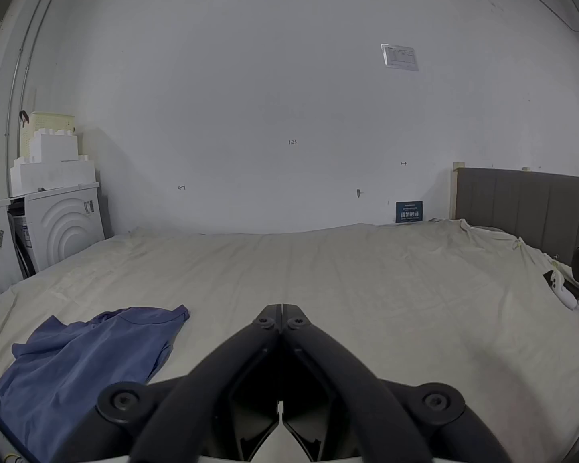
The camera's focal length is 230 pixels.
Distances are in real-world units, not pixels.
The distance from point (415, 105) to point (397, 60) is twenty-nine centimetres.
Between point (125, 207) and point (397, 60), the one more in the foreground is point (397, 60).
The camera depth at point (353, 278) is sixty-three centimetres.
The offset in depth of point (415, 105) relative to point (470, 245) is thirty-two centimetres.
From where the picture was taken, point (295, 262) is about seventy-seven centimetres away.
